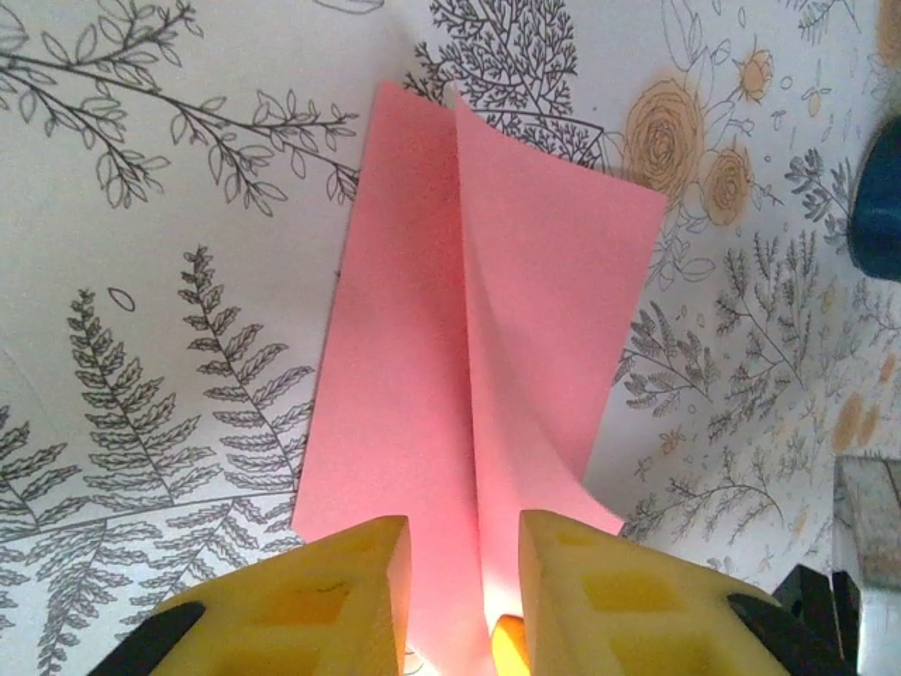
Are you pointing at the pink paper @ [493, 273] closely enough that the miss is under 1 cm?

no

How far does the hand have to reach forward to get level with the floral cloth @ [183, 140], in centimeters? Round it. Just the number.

3

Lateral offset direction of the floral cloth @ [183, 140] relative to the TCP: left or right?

left

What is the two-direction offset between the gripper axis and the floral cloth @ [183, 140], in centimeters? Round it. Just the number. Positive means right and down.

(-5, -6)

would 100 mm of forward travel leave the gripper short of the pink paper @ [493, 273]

no

